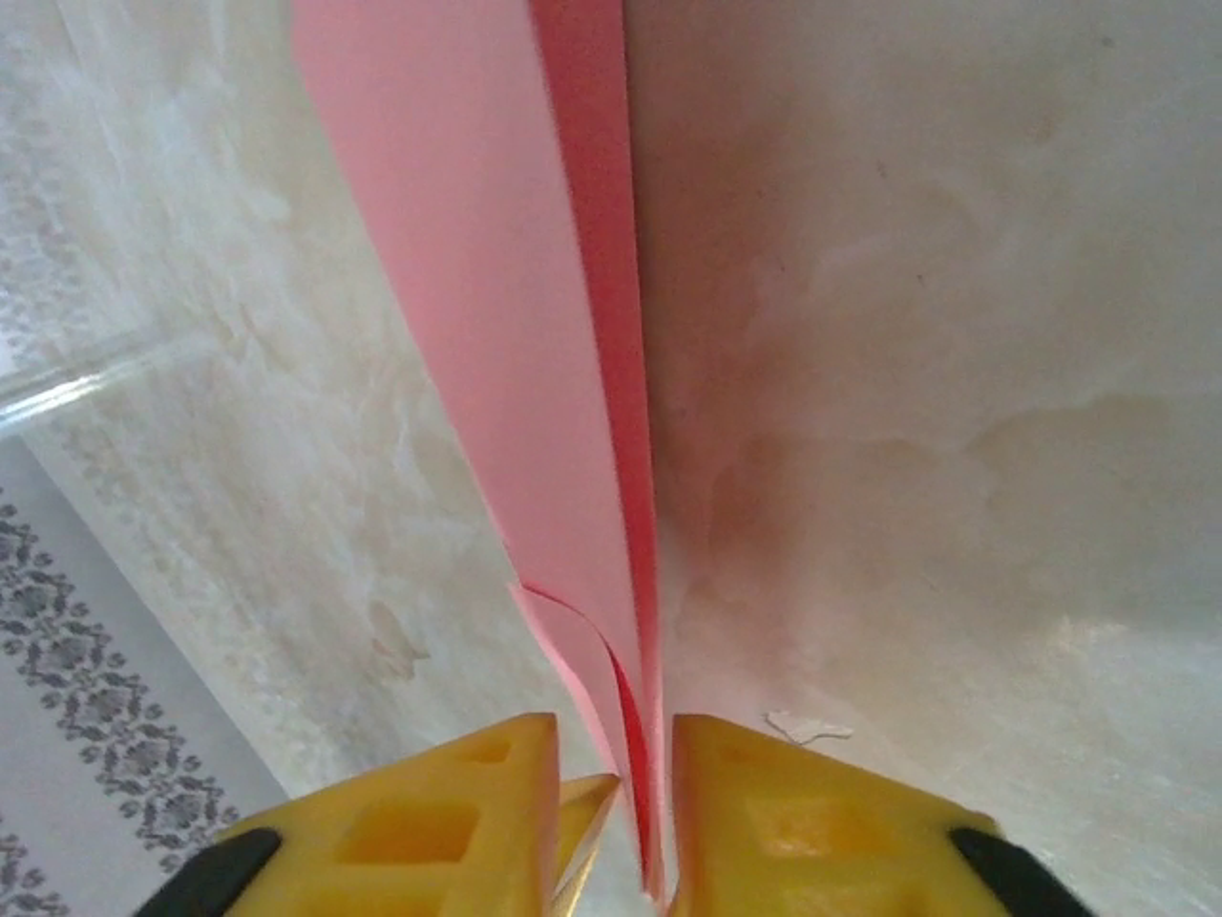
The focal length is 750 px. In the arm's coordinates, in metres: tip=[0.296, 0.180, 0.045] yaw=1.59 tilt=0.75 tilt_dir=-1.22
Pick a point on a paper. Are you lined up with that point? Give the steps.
Paper: at (472, 115)
Spot straight below the gripper: (772, 586)
Offset right in the picture ≈ -0.057 m
Offset up in the picture ≈ 0.059 m
Picture right, in the arm's axes = (cos(yaw), sin(yaw)) = (cos(1.59), sin(1.59)) = (-0.019, 1.000)
Picture up, in the arm's axes = (-sin(yaw), cos(yaw)) = (-1.000, -0.019)
Move = offset right * picture right + offset up * picture up = -0.057 * (-0.019, 1.000) + 0.059 * (-1.000, -0.019) = (-0.058, -0.058) m
Goal = tip + move = (0.296, 0.180) + (-0.058, -0.058) = (0.238, 0.122) m
Distance to move = sqrt((-0.058)^2 + (-0.058)^2) = 0.082 m
Lined up (within 0.02 m)? 0.082 >= 0.02, so no
